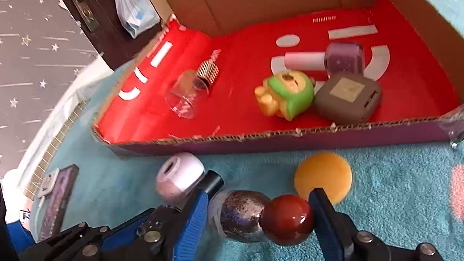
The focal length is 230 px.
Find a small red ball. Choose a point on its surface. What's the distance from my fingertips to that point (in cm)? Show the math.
Where the fingertips would meet: at (259, 198), depth ~ 12.9 cm
Small red ball: at (286, 221), depth ~ 9.6 cm
Ahead = object depth - fingertip depth = 9.6 - 12.9 = -3.3 cm
Right of the fingertips ~ 1.2 cm
Down from the fingertips ~ 0.2 cm
Distance = sqrt(ahead**2 + right**2 + down**2) = sqrt((-3.3)**2 + 1.2**2 + 0.2**2) = 3.5 cm
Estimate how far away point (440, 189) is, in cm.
11.2
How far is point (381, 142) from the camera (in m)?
0.140
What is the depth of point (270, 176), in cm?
17.1
